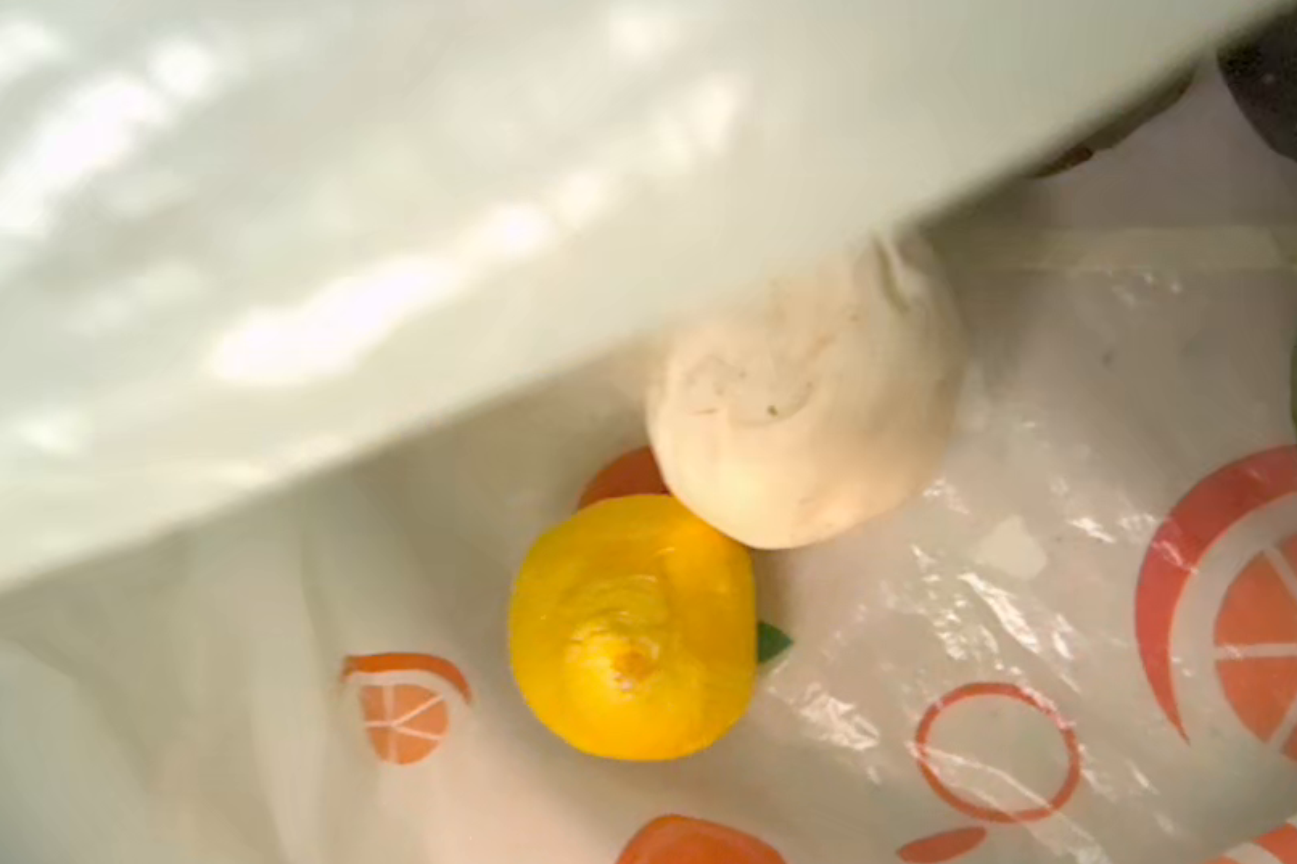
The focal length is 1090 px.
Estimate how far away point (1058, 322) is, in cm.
23.5
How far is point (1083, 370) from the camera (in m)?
0.233
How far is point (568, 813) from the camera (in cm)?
23.8
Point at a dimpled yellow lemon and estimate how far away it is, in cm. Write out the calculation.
Pixel: (634, 594)
Edges: (509, 628), (755, 628)
Apparent size = 755 - 509 = 246 px
Actual size ≈ 5.0 cm
Depth = focal length * actual size / apparent size = 1090 * 5.0 / 246 = 22.2 cm
